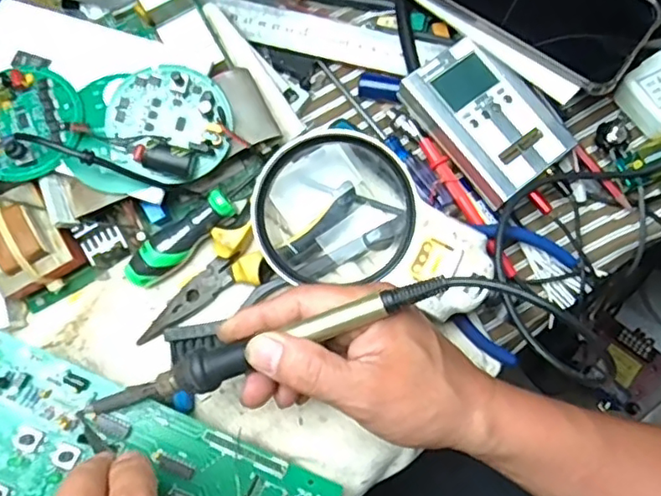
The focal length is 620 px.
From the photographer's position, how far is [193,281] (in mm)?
400

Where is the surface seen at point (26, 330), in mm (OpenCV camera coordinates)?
(-190, 52, 414)

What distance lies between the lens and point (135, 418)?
36.1 cm

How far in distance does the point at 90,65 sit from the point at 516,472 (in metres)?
0.351

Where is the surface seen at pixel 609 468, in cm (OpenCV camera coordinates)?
(14.9, 11.7, 31.4)

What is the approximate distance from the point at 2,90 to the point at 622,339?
853 mm

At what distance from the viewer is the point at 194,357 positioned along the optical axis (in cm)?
32.8

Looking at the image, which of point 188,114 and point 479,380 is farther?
point 188,114

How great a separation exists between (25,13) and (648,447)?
45.5 cm

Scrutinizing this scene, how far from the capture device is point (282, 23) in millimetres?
440

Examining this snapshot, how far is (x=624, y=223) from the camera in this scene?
1.324ft

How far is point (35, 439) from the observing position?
351mm

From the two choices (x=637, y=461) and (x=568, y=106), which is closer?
(x=637, y=461)

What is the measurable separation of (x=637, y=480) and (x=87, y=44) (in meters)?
0.413

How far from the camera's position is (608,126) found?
1.313ft

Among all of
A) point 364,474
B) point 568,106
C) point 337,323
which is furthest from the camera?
point 568,106

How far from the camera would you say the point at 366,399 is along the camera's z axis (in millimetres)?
299

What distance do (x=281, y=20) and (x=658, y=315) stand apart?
0.836 m

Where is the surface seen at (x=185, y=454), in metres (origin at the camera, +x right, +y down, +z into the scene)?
(-0.080, 0.116, 0.359)

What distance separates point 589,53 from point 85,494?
0.413 metres

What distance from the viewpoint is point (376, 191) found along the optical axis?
1.421 feet

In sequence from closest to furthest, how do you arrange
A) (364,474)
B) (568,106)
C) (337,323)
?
(337,323) < (364,474) < (568,106)

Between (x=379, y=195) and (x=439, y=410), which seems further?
(x=379, y=195)
